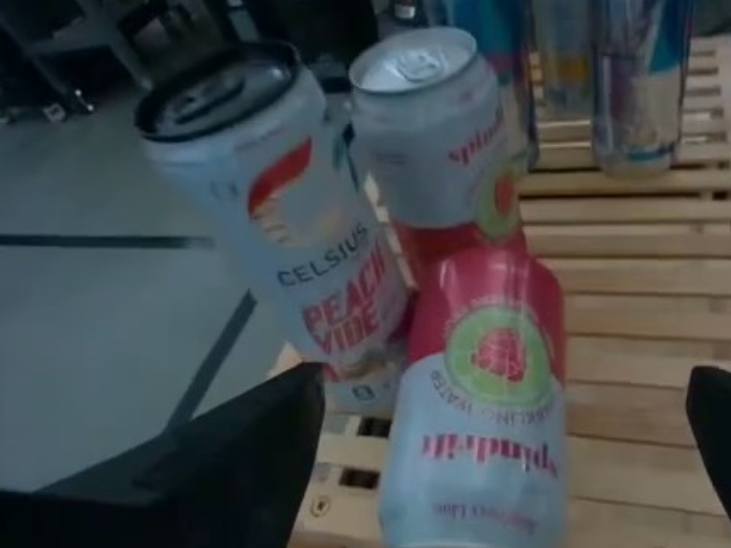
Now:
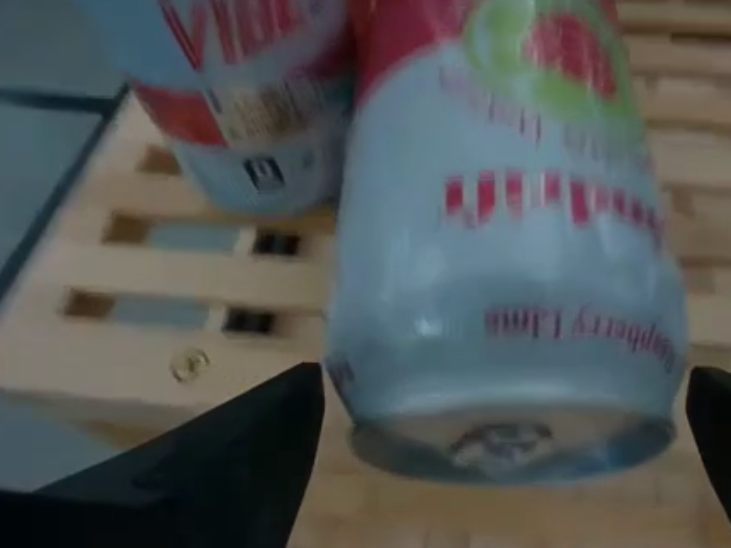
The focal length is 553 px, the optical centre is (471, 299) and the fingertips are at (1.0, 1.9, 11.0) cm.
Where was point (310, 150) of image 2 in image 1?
[388, 379]
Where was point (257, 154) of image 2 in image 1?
[358, 385]
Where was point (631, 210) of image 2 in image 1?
[513, 453]
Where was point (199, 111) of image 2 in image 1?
[328, 368]
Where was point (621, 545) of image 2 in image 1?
out of view
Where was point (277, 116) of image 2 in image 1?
[368, 366]
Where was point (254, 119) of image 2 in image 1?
[355, 370]
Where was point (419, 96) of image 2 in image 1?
[420, 385]
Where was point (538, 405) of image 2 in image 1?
out of view
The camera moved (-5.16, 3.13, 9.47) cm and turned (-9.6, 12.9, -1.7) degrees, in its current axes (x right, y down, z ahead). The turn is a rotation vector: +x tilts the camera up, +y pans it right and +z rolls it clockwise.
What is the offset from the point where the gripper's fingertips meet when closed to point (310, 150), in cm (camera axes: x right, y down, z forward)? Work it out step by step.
In image 1: (388, 379)
Lens distortion: small
Without the rotation = (388, 379) rotated by (9.6, -12.9, 1.7) degrees = (254, 283)
Parallax in y = 283 − 150 = 133 px
Pixels from centre = 283 − 299 = -16 px
Depth = (focal length × move down − pixels from centre × move ahead) ÷ parallax = (553 × 3.13 − (-16) × 9.47) ÷ 133 = (1730.89 − (-151.52)) ÷ 133 = 1882.41 ÷ 133 = 14.2 cm
Right of the camera = (x − centre x) × depth ÷ focal length = (310 − 471) × 14.2 ÷ 553 = -4.1 cm
Down from the camera = (y − centre y) × depth ÷ focal length = (150 − 299) × 14.2 ÷ 553 = -3.8 cm
Offset = (right, down, depth) − fingertips = (-4.1, -3.8, 14.2) − (1.0, 1.9, 11.0) = (-5.1, -5.7, 3.2) cm
Between the fingers? no
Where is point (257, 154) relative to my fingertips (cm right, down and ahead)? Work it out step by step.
In image 1: (358, 385)
Lens distortion: small
Without the rotation = (358, 385) rotated by (9.6, -12.9, 1.7) degrees = (220, 289)
Parallax in y = 289 − 154 = 135 px
Pixels from centre = 289 − 299 = -10 px
Depth = (focal length × move down − pixels from centre × move ahead) ÷ parallax = (553 × 3.13 − (-10) × 9.47) ÷ 135 = (1730.89 − (-94.7)) ÷ 135 = 1825.59 ÷ 135 = 13.5 cm
Right of the camera = (x − centre x) × depth ÷ focal length = (257 − 471) × 13.5 ÷ 553 = -5.2 cm
Down from the camera = (y − centre y) × depth ÷ focal length = (154 − 299) × 13.5 ÷ 553 = -3.5 cm
Offset = (right, down, depth) − fingertips = (-5.2, -3.5, 13.5) − (1.0, 1.9, 11.0) = (-6.2, -5.4, 2.5) cm
Between the fingers? no
